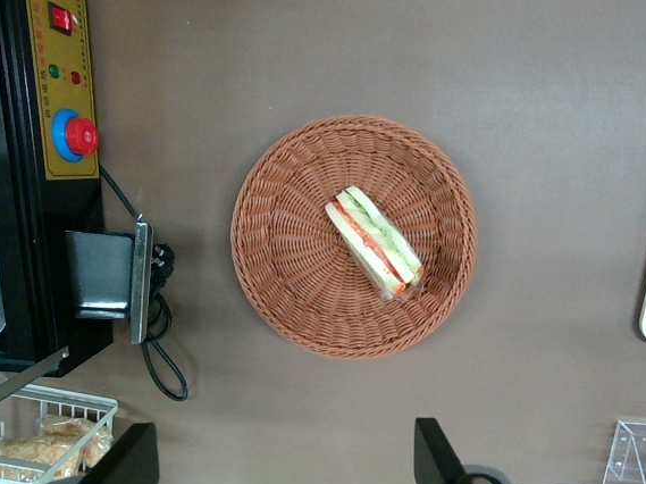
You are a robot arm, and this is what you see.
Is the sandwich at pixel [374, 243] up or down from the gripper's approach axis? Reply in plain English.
For pointing at the sandwich at pixel [374, 243], the required vertical shift in gripper coordinates is up.
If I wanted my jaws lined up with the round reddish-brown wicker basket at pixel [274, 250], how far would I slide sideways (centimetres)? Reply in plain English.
The off-center distance of the round reddish-brown wicker basket at pixel [274, 250] from the gripper centerline is 7.8 cm to the left.
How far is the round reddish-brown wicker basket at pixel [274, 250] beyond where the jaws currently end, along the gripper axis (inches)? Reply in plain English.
The forward distance from the fingertips along the approach axis to the round reddish-brown wicker basket at pixel [274, 250] is 16.6 in.
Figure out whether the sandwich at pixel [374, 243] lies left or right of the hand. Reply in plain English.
Compared with the jaws, the sandwich at pixel [374, 243] is off to the right.
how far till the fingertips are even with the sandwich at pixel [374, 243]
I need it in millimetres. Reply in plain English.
For the fingertips to be even with the sandwich at pixel [374, 243], the arm must advance 325 mm.
